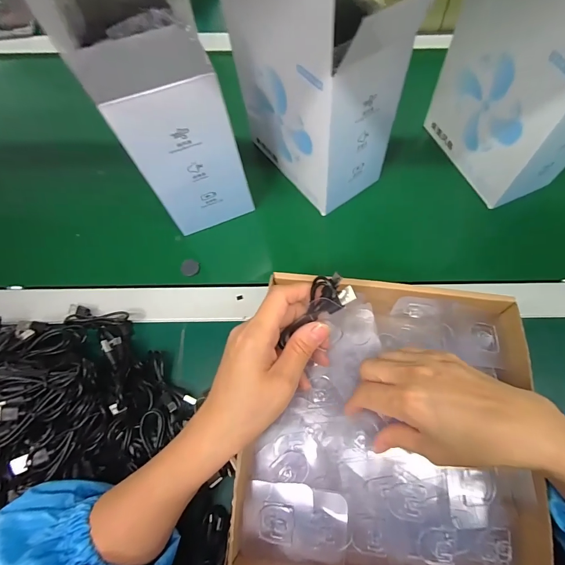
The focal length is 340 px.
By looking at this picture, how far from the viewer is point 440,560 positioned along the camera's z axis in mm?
237

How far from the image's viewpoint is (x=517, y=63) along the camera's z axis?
1.010 feet

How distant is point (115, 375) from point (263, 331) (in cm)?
18.9

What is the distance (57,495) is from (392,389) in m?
0.273

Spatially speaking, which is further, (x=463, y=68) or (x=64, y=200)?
(x=64, y=200)

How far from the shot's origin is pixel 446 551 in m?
0.239

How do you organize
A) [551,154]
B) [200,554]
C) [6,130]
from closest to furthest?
[200,554] < [551,154] < [6,130]

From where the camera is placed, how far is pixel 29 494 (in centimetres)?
27.8

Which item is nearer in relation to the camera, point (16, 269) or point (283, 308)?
point (283, 308)

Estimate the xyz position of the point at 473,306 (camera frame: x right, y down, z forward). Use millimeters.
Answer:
(187, 23, 311)

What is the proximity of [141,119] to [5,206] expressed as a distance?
1.583 m

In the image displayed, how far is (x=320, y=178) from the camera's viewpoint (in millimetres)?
379

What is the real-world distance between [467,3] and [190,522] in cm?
55.9

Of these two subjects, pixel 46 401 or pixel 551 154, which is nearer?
pixel 46 401

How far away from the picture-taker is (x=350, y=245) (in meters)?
0.737

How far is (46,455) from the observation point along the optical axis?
30.1 centimetres

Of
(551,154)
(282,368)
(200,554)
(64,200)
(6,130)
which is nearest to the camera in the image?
(282,368)

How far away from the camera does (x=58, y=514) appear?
0.865 feet

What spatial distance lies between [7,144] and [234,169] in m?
1.541

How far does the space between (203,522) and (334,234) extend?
1.827ft

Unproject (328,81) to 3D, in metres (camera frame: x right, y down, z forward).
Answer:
(0.039, -0.158, 0.272)

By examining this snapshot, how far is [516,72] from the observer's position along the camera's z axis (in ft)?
1.024

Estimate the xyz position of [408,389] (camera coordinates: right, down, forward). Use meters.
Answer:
(0.088, 0.074, 0.224)
